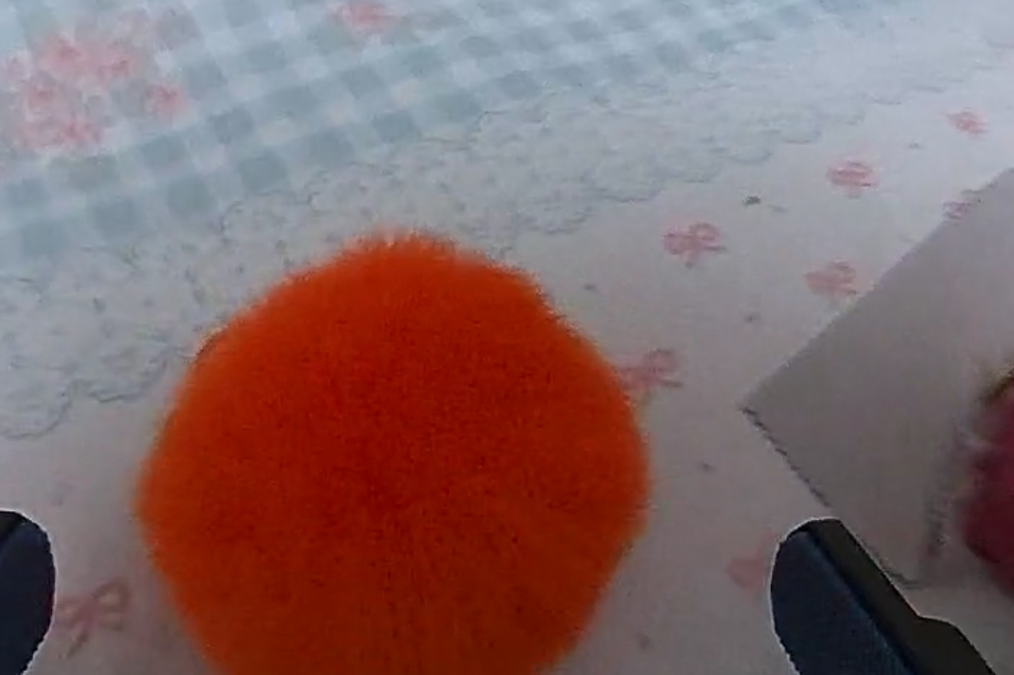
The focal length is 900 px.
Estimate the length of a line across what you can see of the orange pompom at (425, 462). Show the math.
Actual size ≈ 7.2 cm
Edges: (210, 660), (571, 329)
Size in the image = sqrt((571 - 210)^2 + (660 - 329)^2) = 490 px
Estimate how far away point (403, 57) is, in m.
0.245
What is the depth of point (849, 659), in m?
0.084
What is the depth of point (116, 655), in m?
0.147
